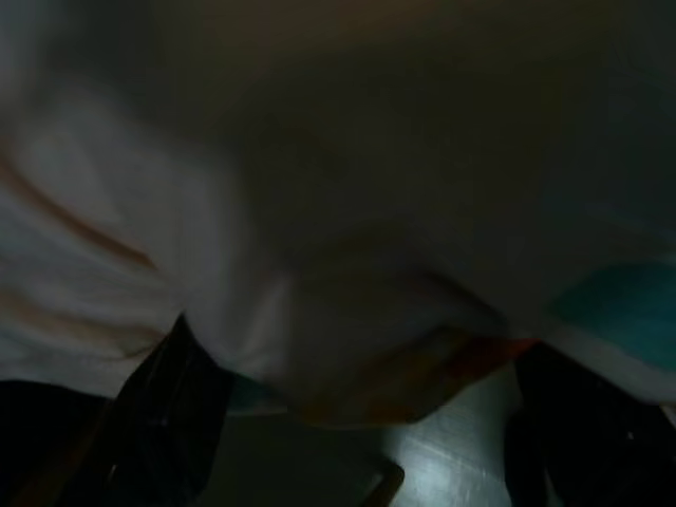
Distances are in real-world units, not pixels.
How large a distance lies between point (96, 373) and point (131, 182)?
0.075 metres

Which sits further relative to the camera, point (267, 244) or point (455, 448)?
point (455, 448)

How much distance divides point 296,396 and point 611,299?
0.054m

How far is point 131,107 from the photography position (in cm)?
7.0

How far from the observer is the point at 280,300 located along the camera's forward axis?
0.235 ft

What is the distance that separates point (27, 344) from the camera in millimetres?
117

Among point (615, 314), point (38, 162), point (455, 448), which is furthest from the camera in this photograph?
point (455, 448)

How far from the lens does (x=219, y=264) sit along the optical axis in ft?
0.227

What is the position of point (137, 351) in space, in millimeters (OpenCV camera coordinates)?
(-54, 26, 113)

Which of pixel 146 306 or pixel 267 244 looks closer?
pixel 267 244

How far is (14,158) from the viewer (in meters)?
0.084

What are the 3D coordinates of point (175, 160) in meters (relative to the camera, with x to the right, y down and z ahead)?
(-0.026, -0.014, 0.067)

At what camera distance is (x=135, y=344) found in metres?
0.111

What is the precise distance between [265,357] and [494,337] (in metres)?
0.041

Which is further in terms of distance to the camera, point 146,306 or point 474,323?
point 146,306

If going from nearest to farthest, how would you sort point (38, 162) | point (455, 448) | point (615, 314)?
point (615, 314)
point (38, 162)
point (455, 448)

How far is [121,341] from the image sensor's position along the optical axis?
0.111 metres

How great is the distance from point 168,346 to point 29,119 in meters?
0.050

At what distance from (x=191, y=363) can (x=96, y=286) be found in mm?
45

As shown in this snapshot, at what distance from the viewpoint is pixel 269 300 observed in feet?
0.236

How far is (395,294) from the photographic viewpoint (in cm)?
7.4

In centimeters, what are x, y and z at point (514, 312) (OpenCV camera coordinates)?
(2.9, 1.0, 7.1)

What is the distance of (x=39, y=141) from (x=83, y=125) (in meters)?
0.013
